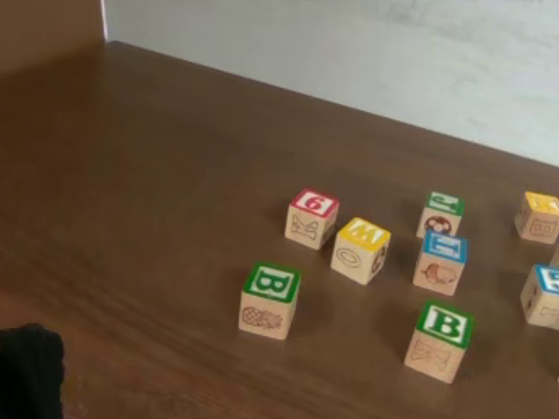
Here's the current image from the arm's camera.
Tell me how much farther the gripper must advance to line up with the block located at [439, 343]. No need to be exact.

15 centimeters

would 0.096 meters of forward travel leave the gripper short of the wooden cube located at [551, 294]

Yes

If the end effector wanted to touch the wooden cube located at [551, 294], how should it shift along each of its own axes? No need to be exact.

Right: 15 centimeters / down: 16 centimeters / forward: 21 centimeters

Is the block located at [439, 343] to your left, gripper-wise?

No

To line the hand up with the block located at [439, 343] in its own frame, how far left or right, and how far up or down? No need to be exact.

Right: 7 centimeters / down: 15 centimeters

